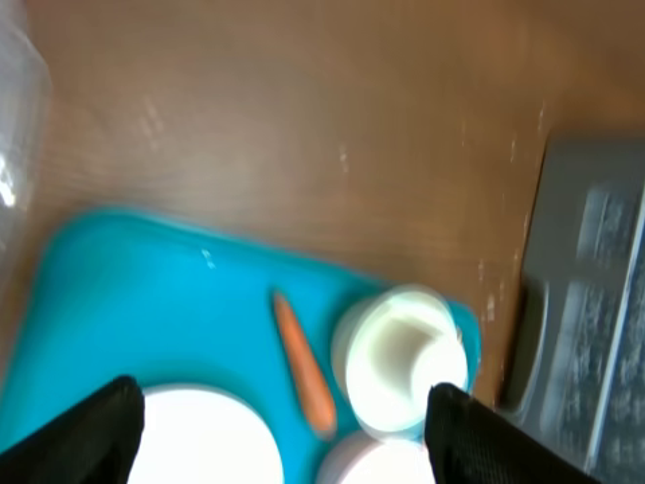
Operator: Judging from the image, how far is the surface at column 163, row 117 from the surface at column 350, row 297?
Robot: The distance is about 217 mm.
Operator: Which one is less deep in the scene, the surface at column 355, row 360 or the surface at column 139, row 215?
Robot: The surface at column 139, row 215 is closest.
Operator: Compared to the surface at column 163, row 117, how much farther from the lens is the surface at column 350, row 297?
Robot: Roughly 92 mm.
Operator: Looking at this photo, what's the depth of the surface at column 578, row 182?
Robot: It's roughly 472 mm from the lens.
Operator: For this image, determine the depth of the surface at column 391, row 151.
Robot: It's 406 mm away.
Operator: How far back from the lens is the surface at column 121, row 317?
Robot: 301 mm, roughly.
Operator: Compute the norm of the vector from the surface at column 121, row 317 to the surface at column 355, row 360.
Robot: It comes to 179 mm.
